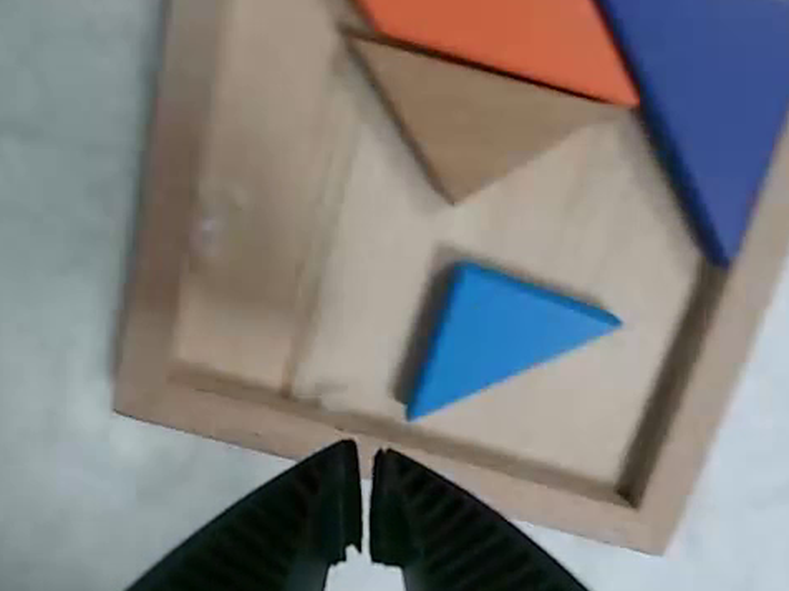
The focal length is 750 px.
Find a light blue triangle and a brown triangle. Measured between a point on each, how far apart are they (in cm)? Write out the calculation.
Light blue triangle: at (494, 331), depth ≈ 16.6 cm
Brown triangle: at (466, 118), depth ≈ 15.4 cm
Difference across the image ≈ 4.4 cm
Depth difference = 16.6 - 15.4 = 1.2 cm
Total distance = √(difference across the image² + depth difference²) = √(4.4² + 1.2²) = 4.6 cm
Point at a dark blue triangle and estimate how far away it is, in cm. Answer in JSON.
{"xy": [708, 63], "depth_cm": 14.9}
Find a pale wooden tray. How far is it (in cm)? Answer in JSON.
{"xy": [229, 214], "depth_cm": 16.0}
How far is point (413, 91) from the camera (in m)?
0.152
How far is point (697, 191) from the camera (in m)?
0.156
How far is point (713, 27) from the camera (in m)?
0.147
